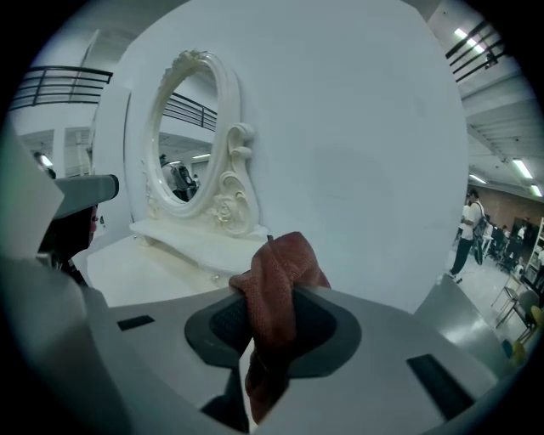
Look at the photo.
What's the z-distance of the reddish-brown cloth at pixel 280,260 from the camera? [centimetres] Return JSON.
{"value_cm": 10.1}
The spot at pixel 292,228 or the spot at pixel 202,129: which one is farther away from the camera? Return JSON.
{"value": "spot at pixel 202,129"}
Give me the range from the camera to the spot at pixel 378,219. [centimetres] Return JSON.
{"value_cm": 28.7}
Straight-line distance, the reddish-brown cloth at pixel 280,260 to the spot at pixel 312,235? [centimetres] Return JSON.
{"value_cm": 26.5}
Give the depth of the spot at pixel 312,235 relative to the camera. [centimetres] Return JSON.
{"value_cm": 34.6}
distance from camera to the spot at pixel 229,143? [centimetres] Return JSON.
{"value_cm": 30.4}
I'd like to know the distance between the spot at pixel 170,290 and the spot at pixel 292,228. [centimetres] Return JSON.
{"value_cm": 38.5}
